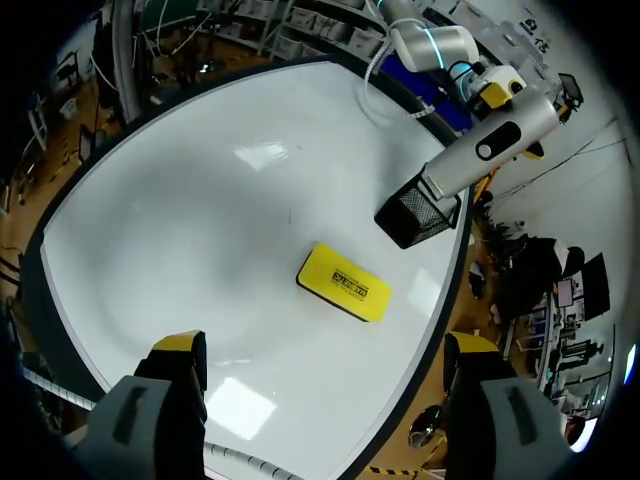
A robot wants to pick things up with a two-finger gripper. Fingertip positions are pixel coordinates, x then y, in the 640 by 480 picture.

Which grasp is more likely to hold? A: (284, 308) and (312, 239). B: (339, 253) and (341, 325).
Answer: B

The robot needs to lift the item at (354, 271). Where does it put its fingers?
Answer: [[336, 327], [357, 260]]

